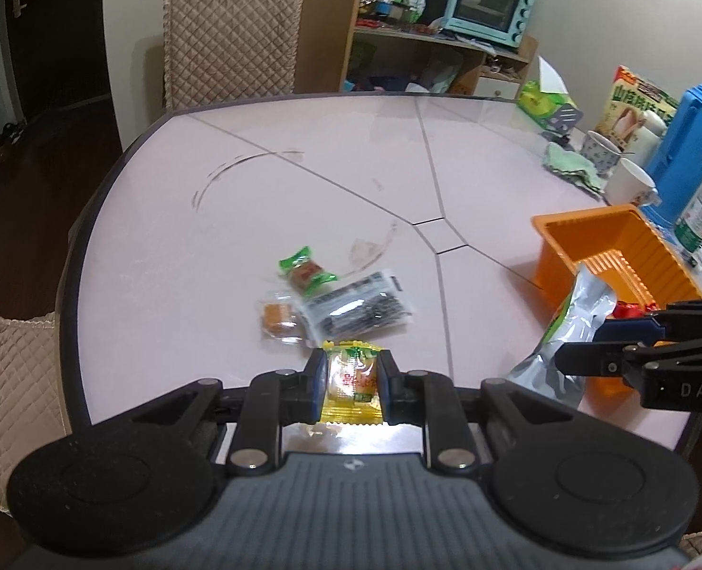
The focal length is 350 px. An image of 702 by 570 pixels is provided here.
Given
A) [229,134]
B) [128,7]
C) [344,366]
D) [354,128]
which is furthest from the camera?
[128,7]

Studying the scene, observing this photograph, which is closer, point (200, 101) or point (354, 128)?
point (354, 128)

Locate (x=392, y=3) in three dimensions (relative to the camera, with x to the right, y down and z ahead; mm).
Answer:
(137, -930, 892)

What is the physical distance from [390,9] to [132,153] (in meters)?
1.009

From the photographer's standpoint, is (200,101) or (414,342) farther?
(200,101)

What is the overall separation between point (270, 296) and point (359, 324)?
0.261ft

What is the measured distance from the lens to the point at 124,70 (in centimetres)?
91.1

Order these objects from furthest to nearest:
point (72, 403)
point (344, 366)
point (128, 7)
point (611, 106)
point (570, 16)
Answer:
1. point (570, 16)
2. point (128, 7)
3. point (611, 106)
4. point (72, 403)
5. point (344, 366)

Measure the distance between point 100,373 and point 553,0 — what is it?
1762 mm

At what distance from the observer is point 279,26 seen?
87.7 cm

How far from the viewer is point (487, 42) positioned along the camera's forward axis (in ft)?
3.650

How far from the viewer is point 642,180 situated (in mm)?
475

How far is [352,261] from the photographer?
32.7 centimetres

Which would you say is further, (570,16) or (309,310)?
(570,16)

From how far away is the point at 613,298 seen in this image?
195 millimetres

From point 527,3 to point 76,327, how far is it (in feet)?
5.645

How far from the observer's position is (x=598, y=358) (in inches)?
5.91

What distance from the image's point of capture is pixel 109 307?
0.251 m

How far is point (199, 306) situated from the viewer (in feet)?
0.886

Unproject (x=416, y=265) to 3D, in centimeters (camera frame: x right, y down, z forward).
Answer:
(6.3, -1.9, 33.7)

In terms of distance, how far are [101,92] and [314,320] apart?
9.319ft

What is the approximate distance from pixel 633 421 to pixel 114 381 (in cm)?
47.1

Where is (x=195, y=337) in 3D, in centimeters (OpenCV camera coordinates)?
(-11.9, 4.1, 25.3)
